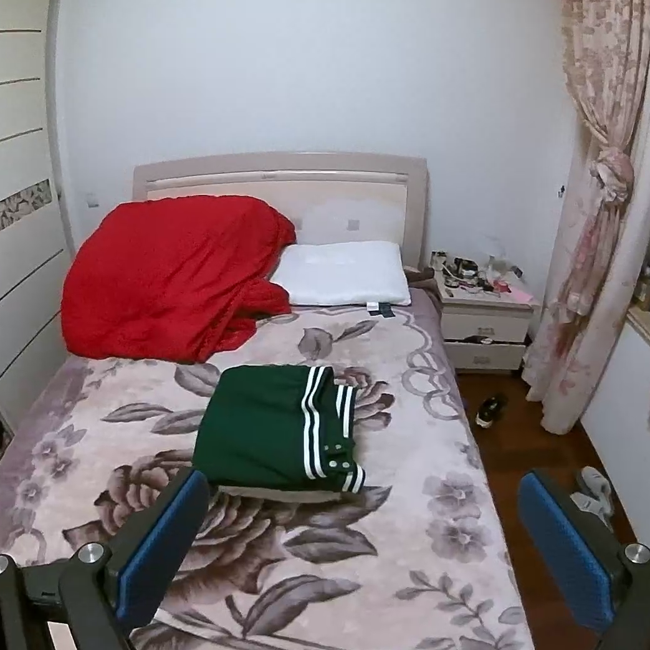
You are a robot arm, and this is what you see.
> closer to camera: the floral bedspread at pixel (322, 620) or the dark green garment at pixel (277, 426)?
The floral bedspread
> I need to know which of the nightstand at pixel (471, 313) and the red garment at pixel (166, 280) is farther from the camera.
The nightstand
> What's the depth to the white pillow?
~5.4 feet
